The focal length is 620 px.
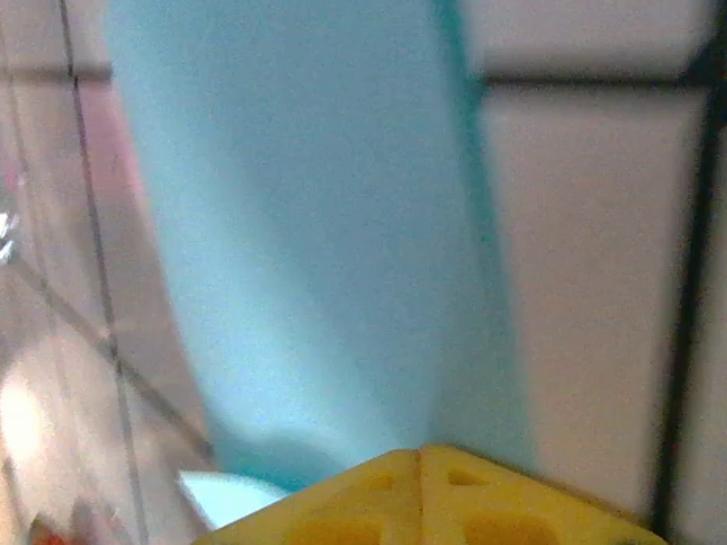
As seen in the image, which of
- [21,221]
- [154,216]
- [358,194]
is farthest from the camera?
[21,221]

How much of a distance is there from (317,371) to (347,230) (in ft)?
0.102

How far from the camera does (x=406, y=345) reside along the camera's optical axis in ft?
0.317

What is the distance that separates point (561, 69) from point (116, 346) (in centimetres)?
20.5

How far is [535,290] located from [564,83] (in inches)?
0.97

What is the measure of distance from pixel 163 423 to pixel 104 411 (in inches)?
2.98

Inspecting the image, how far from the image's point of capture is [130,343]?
215 mm

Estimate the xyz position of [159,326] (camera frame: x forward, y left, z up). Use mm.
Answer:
(188, 60, -16)

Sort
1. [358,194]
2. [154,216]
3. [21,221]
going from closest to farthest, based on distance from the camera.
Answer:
[358,194]
[154,216]
[21,221]

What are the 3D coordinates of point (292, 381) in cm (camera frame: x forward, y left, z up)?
(12.8, 1.4, -2.2)

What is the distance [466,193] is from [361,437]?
5.3 centimetres

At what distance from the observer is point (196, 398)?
0.577 feet

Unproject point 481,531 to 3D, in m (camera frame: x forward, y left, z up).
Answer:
(0.071, -0.014, -0.030)

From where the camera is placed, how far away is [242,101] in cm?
12.1

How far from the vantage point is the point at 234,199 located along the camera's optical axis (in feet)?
0.433

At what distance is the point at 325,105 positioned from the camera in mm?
100

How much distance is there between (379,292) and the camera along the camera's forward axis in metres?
0.099

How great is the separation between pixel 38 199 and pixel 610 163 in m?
0.277

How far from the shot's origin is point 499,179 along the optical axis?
75 millimetres

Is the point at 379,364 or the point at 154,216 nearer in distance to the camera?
the point at 379,364

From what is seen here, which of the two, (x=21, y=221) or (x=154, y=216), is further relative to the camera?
(x=21, y=221)

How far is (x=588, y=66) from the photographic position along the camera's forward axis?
0.062 m
